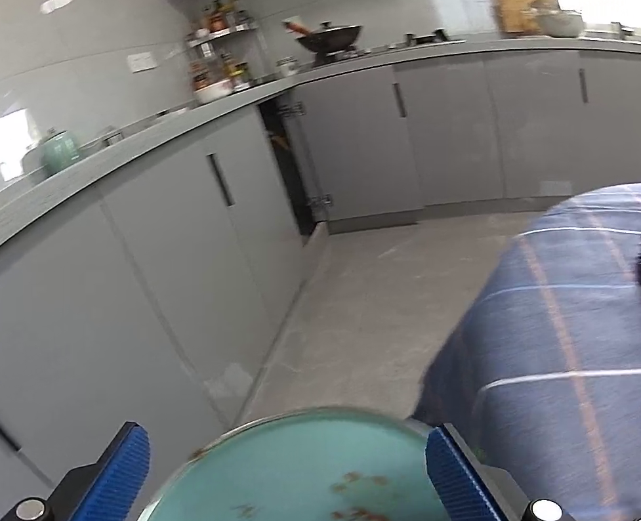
Does the point at (262, 20) fall at a range of less than 100 centimetres from the camera? Reply YES or NO.
NO.
Check whether the distance from the camera to the point at (240, 155) is below 180 centimetres. Reply YES or NO.
YES.
Give me the depth of the point at (56, 519). (Unit: centimetres) Tell me briefly.
It's roughly 5.5 centimetres from the lens.
How far away does the point at (128, 176) sit from the point where this was shot? (Unit: centimetres) Tell me briefly.
Its depth is about 70.1 centimetres.
Compute the depth of the point at (269, 78) in camera coordinates. (Unit: centimetres) Tell me briefly.
It's about 205.8 centimetres away.
Assess if the point at (65, 415) is at a larger distance from the camera than the point at (87, 279). Reply YES or NO.
NO.
What's the length of the vector from the point at (240, 155) to the point at (128, 176)? (Unit: centimetres) Tell me briefly.
Looks like 48.8 centimetres.
Distance, the point at (65, 415) to the point at (262, 20)? (Unit: centimetres) Tell me briefly.
They're about 219.4 centimetres apart.
